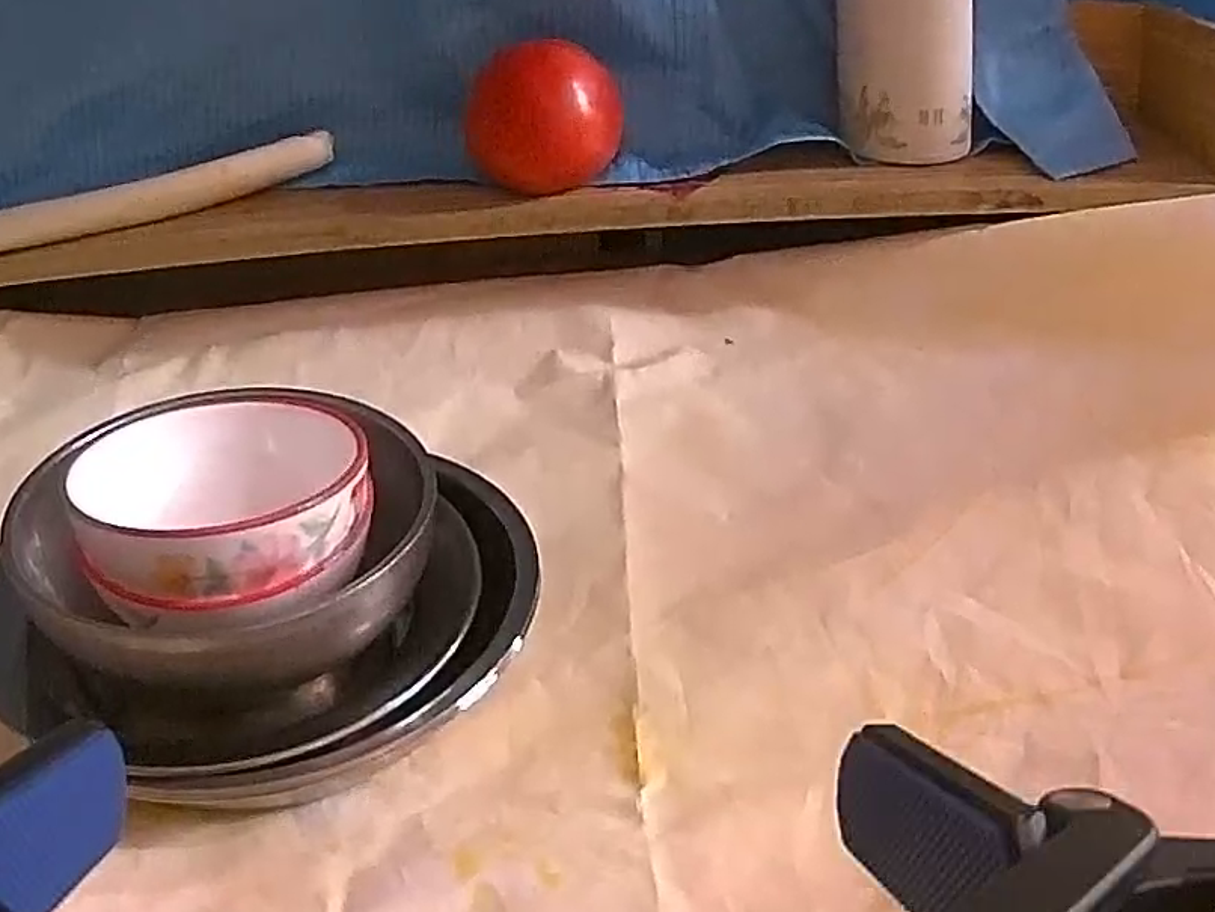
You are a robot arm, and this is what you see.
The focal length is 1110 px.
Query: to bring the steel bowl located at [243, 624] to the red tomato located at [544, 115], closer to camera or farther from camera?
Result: farther
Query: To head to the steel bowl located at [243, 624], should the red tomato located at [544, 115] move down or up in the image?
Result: down
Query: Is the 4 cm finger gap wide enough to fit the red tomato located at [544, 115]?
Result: nope
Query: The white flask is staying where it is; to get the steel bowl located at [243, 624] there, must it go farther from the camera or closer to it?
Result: farther
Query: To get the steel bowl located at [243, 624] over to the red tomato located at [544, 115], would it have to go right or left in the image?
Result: right
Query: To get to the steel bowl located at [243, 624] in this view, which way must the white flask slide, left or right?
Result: left
